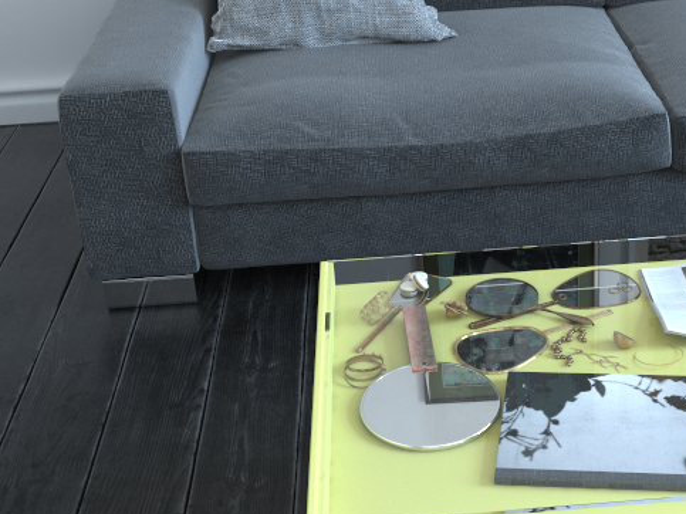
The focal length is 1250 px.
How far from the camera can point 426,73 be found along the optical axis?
8.65 feet

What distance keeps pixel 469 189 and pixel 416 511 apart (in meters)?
9.06

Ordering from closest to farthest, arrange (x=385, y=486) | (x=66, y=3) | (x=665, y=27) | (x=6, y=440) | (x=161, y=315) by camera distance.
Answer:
(x=6, y=440) < (x=161, y=315) < (x=665, y=27) < (x=66, y=3) < (x=385, y=486)

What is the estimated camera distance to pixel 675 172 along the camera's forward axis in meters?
2.46

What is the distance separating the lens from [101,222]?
2.51 meters

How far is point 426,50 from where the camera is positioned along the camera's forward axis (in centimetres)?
276

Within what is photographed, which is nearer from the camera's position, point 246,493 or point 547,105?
point 246,493

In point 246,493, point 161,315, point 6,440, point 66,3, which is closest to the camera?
point 246,493

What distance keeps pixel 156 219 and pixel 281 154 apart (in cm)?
29

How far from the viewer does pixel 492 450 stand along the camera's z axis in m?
11.5

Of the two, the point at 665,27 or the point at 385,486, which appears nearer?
the point at 665,27

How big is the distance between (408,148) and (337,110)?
0.59 ft

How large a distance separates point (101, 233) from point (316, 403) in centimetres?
110

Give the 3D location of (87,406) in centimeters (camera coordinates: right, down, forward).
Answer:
(-46, 27, 231)

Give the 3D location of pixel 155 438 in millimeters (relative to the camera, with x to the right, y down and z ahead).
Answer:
(-323, 313, 2209)

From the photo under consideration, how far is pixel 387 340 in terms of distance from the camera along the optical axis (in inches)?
479

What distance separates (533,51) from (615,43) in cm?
22

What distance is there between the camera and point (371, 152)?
241cm

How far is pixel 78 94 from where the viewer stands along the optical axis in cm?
240

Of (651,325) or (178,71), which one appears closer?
(178,71)

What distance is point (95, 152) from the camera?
96.1 inches

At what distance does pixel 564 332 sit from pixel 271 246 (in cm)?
976

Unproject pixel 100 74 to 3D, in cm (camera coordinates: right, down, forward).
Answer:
(-47, -35, 245)
